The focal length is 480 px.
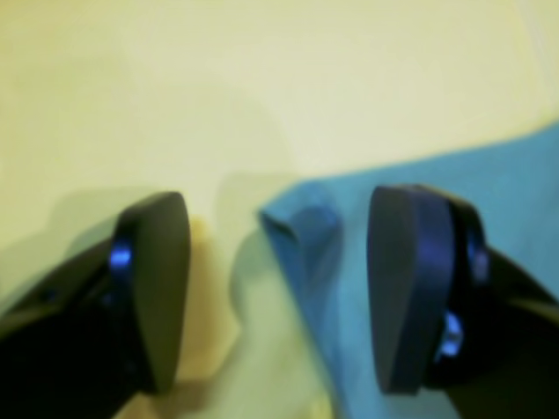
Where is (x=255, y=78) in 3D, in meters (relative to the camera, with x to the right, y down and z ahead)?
(-0.007, -0.038, 0.146)

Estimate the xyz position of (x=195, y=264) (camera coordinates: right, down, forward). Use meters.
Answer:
(-0.022, 0.015, 0.129)

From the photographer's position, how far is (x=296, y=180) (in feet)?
0.480

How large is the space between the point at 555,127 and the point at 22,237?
0.697 ft

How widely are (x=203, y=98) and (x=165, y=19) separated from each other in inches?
0.90

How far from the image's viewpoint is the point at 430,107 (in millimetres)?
176

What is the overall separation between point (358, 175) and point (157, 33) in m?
0.072

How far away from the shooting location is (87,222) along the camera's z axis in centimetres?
11.9

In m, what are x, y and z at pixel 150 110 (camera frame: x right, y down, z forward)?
(-0.034, -0.026, 0.130)

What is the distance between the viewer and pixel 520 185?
0.658 ft

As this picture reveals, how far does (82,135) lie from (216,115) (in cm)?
3.6

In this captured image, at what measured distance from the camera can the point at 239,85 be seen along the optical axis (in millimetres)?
143

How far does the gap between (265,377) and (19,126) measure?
9.0cm

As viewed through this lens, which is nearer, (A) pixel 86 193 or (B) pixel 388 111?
(A) pixel 86 193

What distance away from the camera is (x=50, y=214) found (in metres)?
0.116

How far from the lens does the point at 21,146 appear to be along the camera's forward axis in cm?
11.6

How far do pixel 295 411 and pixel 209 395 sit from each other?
0.088 feet

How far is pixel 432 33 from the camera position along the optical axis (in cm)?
18.2

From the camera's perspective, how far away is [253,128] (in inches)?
5.62

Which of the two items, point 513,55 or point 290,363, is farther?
point 513,55

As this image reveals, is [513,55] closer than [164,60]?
No
